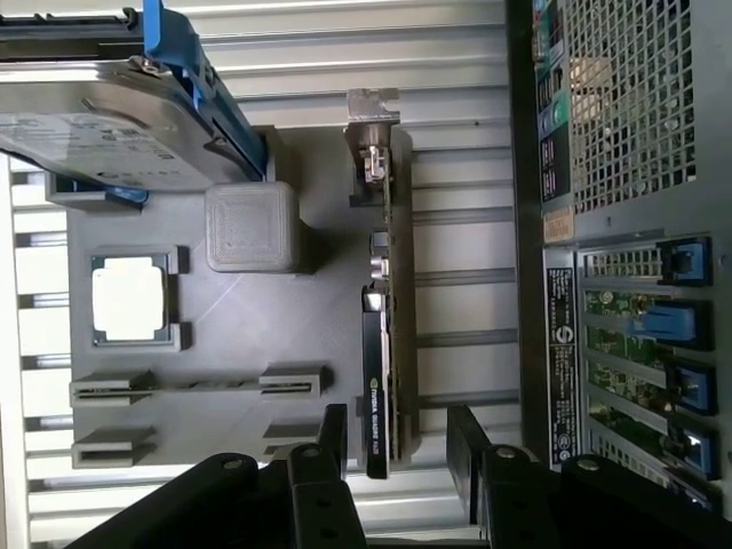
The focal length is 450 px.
- Find the distance between the grey parts tray at (310,332) and the camera. Answer in inches. Roughly is fine.
- about 11 inches
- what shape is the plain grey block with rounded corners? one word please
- cube
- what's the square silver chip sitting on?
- the grey tray
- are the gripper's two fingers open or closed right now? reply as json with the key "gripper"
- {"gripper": "open"}
